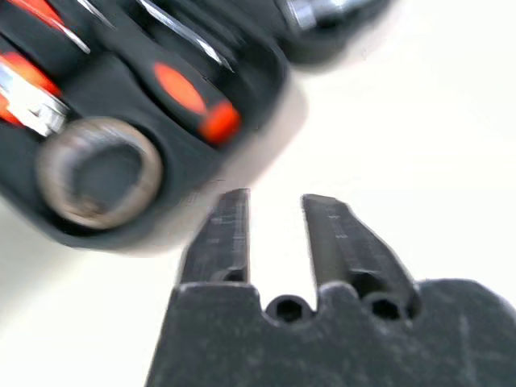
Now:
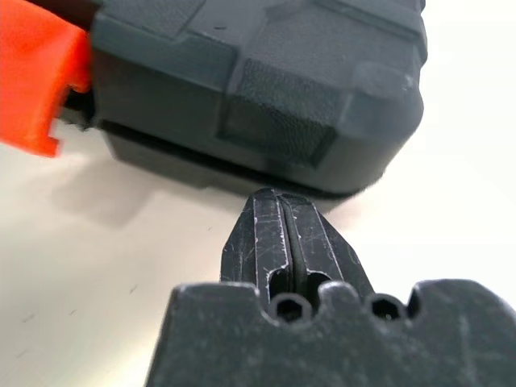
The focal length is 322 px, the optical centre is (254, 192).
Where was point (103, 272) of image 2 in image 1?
out of view
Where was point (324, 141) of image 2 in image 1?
moved
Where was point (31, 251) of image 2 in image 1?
out of view
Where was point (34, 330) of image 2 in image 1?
out of view
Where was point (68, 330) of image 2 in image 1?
out of view
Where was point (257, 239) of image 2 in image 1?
on the gripper
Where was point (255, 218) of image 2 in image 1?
on the gripper
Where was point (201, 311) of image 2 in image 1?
on the gripper
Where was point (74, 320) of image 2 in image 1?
out of view
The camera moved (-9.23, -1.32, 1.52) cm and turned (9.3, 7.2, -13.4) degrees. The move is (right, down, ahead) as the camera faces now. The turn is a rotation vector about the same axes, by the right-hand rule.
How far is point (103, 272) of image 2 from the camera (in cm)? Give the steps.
Match in image 1: out of view, so can't triangulate
Depth ≈ 11.5 cm
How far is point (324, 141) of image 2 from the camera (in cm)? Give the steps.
Match in image 1: it moved, so can't triangulate
Depth ≈ 8.8 cm
